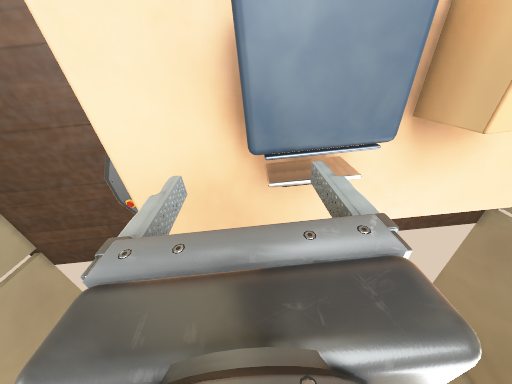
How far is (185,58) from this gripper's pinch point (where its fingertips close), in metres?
0.157

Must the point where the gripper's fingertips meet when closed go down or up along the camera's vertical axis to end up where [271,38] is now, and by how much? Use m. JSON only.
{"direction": "up", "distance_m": 0.094}

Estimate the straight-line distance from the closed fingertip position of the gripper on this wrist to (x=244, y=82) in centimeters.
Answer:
7.5

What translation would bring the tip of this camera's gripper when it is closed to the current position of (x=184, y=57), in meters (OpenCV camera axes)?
(-0.071, -0.135, 0.040)

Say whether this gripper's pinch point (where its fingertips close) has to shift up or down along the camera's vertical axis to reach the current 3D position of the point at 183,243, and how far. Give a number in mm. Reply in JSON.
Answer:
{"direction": "down", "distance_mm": 32}

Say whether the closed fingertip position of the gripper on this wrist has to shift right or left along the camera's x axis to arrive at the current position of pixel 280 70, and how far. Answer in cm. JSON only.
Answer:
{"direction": "right", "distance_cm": 2.6}

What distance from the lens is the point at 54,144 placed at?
1000 mm

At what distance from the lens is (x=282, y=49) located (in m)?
0.131

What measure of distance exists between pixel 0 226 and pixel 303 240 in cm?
204.4

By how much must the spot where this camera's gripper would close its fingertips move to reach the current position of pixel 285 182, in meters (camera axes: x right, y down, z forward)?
(0.040, 0.001, 0.043)

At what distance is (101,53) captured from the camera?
0.198m

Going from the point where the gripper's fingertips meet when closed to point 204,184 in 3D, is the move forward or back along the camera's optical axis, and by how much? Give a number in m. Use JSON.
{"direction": "forward", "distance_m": 0.125}

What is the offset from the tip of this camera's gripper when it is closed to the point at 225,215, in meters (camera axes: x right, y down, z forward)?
(-0.046, 0.053, 0.160)

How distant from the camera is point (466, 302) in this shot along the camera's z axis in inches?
63.61

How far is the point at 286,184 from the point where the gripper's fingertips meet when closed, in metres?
0.059

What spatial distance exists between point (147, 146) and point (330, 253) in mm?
270

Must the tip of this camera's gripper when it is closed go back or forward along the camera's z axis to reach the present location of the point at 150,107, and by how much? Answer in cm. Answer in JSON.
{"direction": "forward", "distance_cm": 6.4}

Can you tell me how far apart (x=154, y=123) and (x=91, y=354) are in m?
0.248

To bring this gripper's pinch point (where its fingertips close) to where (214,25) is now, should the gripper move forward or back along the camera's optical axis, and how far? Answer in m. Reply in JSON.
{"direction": "forward", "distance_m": 0.027}

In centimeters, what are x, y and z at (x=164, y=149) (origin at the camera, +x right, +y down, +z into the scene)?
(-12.6, -5.9, 25.6)
